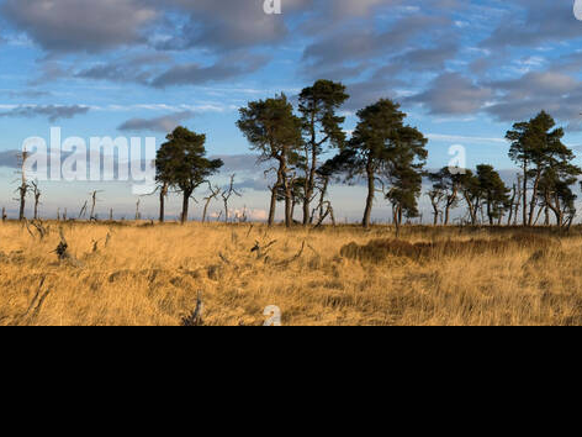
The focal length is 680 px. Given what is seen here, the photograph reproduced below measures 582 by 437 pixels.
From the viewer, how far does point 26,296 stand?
31.0ft

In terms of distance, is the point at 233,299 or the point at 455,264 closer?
the point at 233,299

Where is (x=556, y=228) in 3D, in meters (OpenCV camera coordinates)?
(15.28, 0.64, 48.14)

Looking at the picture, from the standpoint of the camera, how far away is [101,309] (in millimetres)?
8589

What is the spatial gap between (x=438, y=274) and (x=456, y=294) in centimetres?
262

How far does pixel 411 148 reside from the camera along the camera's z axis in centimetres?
5070

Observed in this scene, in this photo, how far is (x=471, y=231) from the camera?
146ft

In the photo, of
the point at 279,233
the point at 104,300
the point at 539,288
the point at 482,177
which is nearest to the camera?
the point at 104,300

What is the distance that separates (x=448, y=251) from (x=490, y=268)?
3.50 metres

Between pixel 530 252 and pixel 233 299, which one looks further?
pixel 530 252

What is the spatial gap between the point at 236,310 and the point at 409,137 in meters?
41.6

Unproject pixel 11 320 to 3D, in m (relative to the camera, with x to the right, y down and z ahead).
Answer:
(-3.34, 1.25, 7.78)

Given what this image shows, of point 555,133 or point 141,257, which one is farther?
point 555,133

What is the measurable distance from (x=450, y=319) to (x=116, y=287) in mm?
4731

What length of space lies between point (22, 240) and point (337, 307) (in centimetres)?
1482

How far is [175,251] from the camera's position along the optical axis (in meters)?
18.6

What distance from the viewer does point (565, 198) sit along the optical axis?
8173cm

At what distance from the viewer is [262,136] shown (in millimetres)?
46895

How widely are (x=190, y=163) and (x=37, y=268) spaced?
149ft

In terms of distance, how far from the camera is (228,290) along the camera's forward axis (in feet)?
39.8

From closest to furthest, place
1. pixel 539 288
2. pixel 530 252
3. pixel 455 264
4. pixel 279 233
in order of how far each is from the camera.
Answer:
pixel 539 288, pixel 455 264, pixel 530 252, pixel 279 233

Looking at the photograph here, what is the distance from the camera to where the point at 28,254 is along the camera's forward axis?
16.6 m

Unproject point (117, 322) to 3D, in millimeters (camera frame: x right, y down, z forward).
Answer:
(-2052, 1259, 7998)
